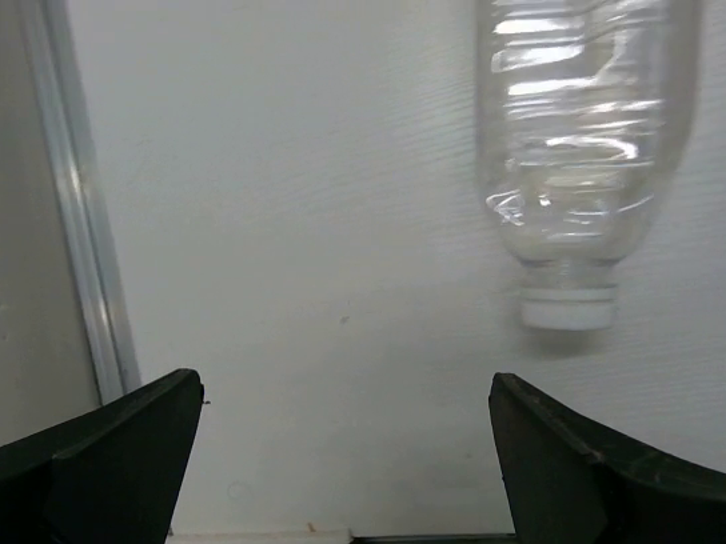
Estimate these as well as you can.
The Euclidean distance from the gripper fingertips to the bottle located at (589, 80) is 17 cm.
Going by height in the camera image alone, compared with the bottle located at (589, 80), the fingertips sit lower.
